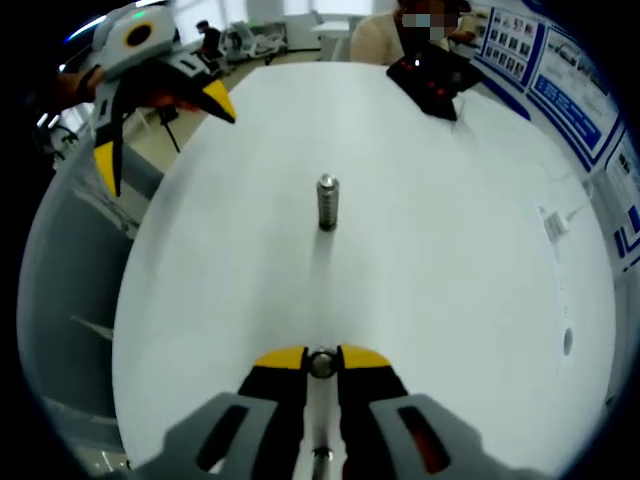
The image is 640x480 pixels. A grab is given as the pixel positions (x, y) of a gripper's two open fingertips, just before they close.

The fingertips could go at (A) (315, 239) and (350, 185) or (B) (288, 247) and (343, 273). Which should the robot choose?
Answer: A

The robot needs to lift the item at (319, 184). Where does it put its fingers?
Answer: [[303, 207], [351, 207]]

